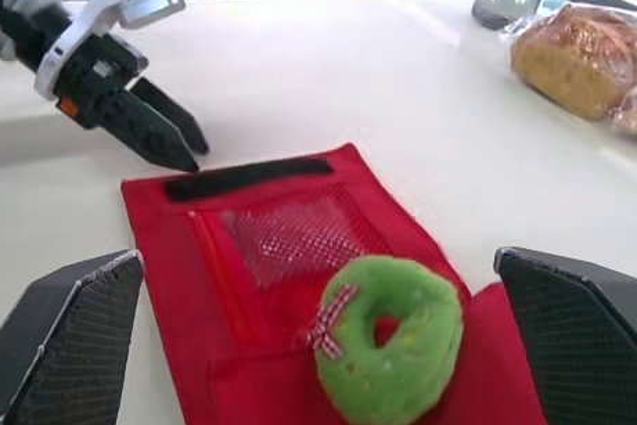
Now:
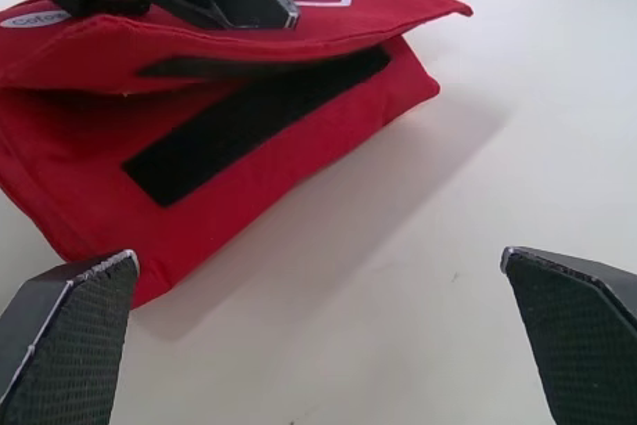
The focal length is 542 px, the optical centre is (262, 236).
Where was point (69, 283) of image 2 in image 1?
on the gripper
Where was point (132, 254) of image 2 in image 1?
on the gripper
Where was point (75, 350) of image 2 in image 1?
on the gripper
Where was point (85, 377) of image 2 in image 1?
on the gripper
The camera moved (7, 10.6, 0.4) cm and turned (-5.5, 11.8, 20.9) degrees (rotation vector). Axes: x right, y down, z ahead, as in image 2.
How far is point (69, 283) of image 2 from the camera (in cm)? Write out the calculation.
Match in image 1: it moves with the camera, so can't triangulate
Depth ≈ 7.7 cm
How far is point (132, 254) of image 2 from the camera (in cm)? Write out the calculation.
Match in image 1: it moves with the camera, so can't triangulate
Depth ≈ 10.2 cm
